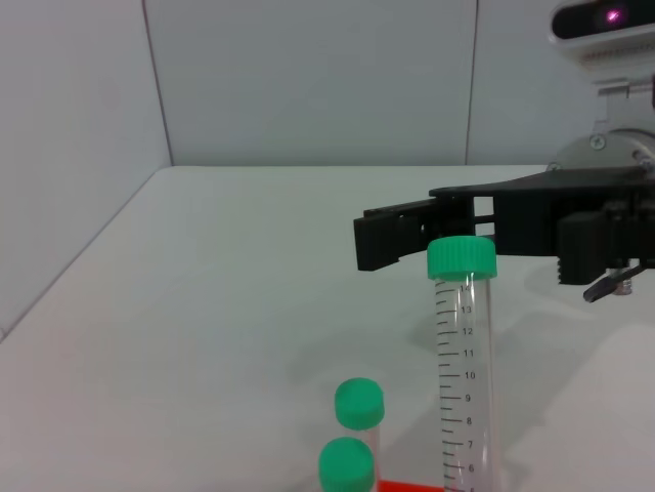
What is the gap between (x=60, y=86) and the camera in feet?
1.854

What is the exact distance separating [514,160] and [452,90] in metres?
0.122

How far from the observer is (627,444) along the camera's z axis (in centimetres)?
38.7

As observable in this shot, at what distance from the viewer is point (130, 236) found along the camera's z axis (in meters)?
0.650

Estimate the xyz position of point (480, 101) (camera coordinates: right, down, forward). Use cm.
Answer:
(19.3, -17.6, 75.4)

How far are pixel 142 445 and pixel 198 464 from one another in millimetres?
42

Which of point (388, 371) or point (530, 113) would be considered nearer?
point (388, 371)

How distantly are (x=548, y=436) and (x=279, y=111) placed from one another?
519 mm

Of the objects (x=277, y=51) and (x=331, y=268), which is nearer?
(x=331, y=268)

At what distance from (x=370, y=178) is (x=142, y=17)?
0.325m

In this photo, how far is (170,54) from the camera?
2.478 feet

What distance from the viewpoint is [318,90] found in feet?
2.502

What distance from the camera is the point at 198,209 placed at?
0.700 meters

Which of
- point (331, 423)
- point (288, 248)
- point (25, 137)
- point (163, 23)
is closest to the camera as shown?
point (331, 423)

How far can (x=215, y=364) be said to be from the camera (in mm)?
465

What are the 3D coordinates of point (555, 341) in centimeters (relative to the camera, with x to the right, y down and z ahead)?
(17.8, 7.1, 47.6)

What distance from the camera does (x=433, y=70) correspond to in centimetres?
73.9
